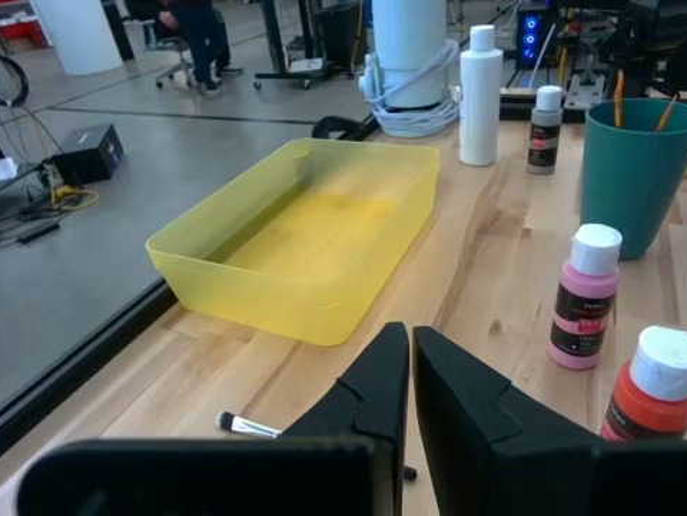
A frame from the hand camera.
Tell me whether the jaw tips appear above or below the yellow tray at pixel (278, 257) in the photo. Below.
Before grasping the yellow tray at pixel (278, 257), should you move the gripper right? No.
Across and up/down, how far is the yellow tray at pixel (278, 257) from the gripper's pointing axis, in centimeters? left: 10.0 / down: 10.0
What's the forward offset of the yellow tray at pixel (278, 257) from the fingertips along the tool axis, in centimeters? 34.6
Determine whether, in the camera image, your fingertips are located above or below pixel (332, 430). Above.
